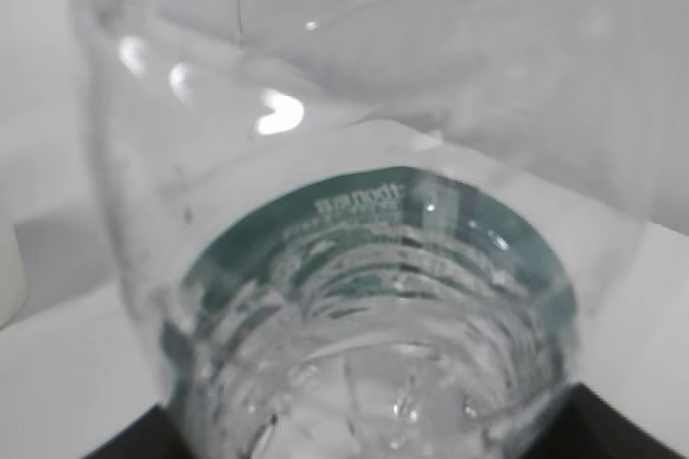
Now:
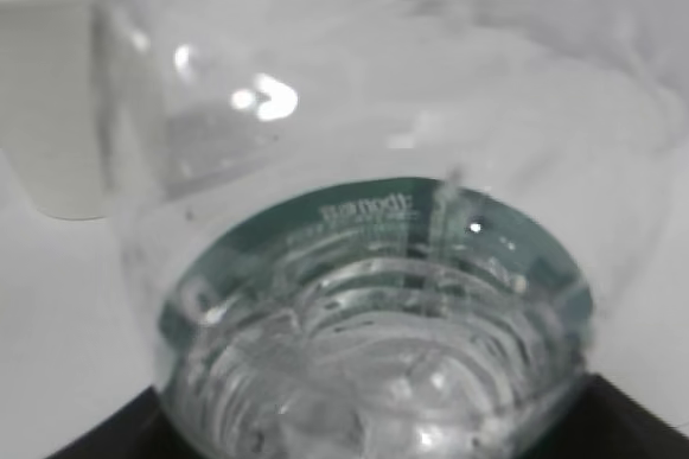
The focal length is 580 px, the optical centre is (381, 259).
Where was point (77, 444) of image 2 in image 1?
on the gripper
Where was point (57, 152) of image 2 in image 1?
out of view
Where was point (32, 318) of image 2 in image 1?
out of view
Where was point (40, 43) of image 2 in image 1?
out of view
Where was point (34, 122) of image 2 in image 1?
out of view
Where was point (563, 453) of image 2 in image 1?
on the gripper
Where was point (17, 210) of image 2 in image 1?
out of view
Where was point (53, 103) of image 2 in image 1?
out of view
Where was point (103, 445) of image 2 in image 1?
on the gripper
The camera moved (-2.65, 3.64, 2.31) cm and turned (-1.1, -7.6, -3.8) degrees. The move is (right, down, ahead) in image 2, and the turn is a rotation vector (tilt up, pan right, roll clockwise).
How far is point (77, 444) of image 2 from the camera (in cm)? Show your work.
Match in image 1: it moves with the camera, so can't triangulate
Depth by eye ≈ 8.2 cm
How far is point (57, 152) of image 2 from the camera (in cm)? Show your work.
Match in image 1: out of view, so can't triangulate
Depth by eye ≈ 20.5 cm
